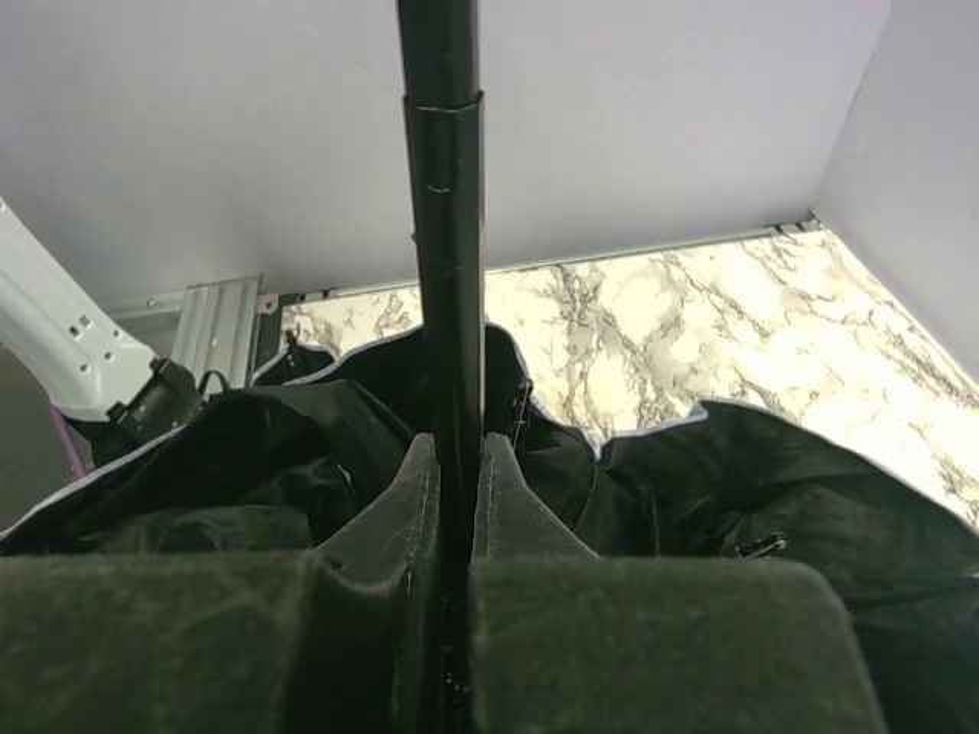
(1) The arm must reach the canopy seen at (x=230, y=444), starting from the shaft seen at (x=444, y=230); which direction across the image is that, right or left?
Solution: left
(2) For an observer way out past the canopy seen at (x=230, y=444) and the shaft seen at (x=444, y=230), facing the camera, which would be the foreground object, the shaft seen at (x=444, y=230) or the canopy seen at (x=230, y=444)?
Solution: the canopy
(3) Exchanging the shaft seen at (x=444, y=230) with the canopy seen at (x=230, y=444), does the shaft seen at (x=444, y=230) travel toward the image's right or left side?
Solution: left
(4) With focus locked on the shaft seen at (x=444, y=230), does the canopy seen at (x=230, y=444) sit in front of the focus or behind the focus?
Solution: behind the focus
